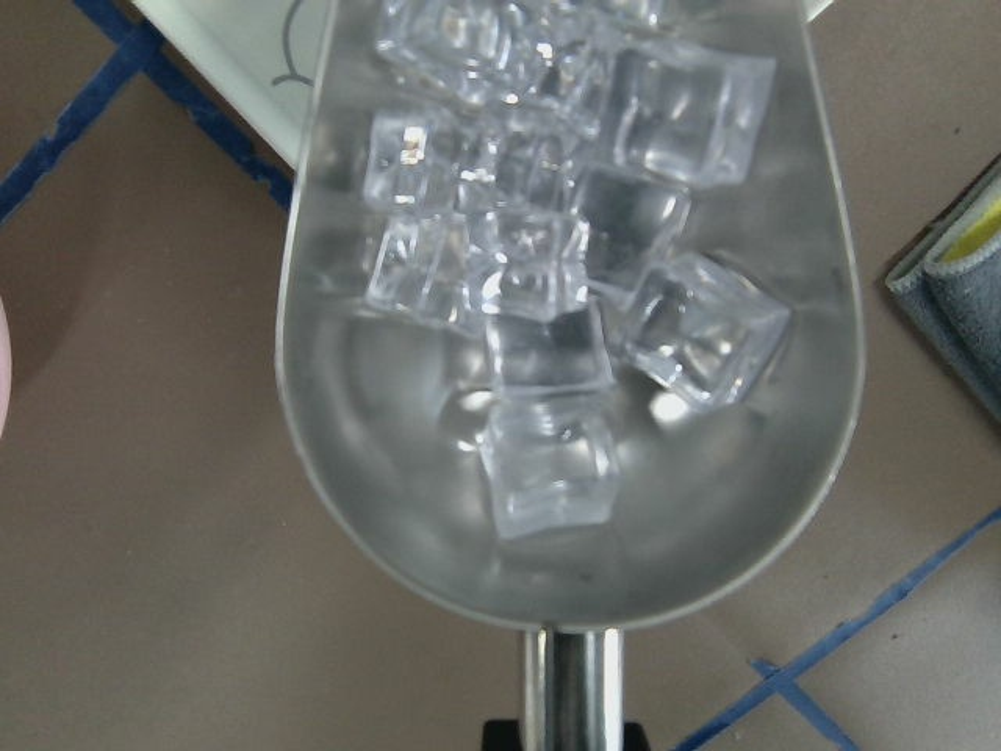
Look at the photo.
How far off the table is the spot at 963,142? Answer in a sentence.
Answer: It's 0.0 cm up.
